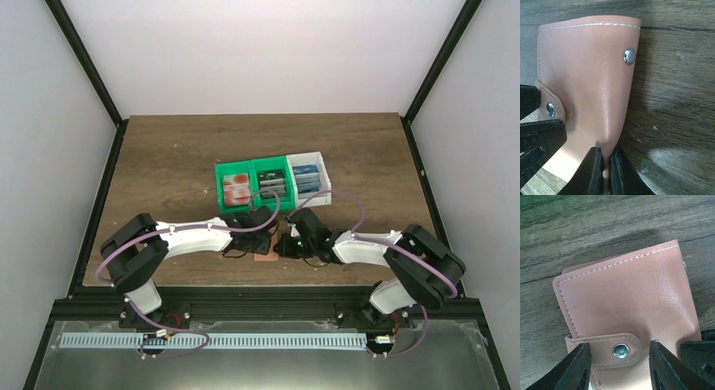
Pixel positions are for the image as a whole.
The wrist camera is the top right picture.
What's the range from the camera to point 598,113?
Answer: 83 millimetres
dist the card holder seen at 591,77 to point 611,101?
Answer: 15 millimetres
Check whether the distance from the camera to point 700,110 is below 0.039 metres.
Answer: No
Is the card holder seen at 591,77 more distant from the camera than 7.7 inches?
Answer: No
